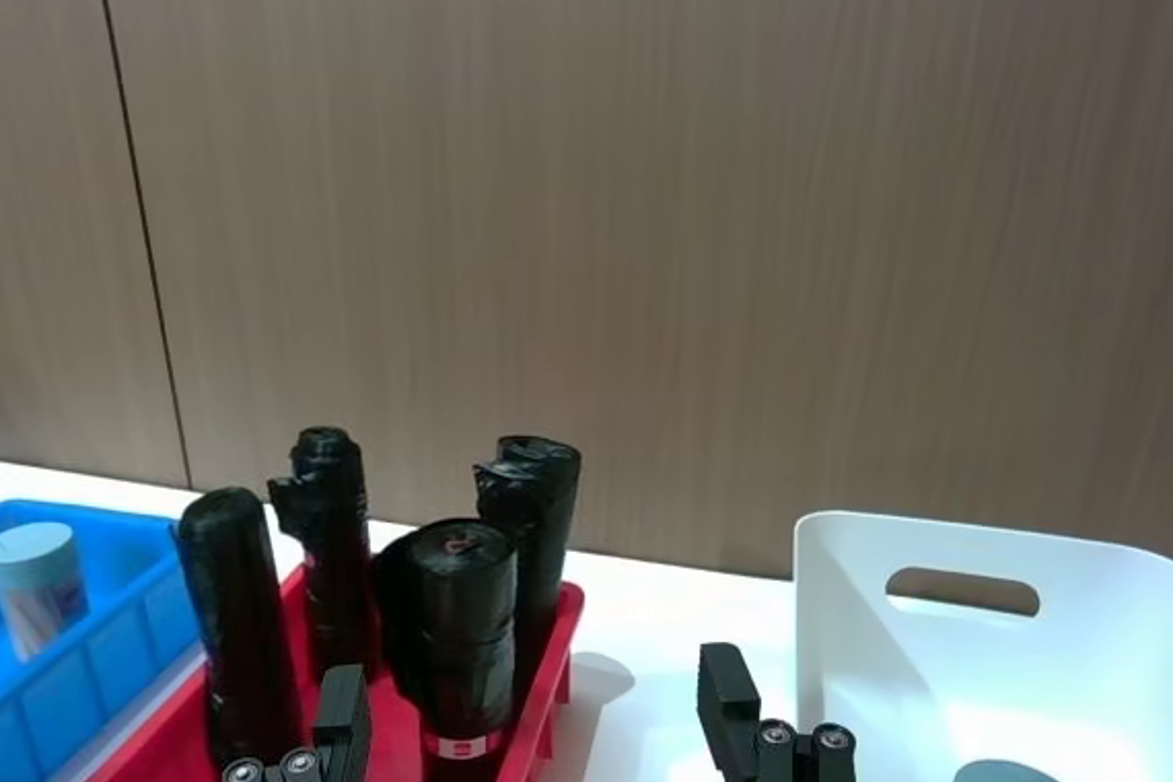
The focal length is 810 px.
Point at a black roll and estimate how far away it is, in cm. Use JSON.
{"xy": [223, 542], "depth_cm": 35.7}
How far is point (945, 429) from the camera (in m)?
0.537
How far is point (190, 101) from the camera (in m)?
0.623
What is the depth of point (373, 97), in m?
0.578
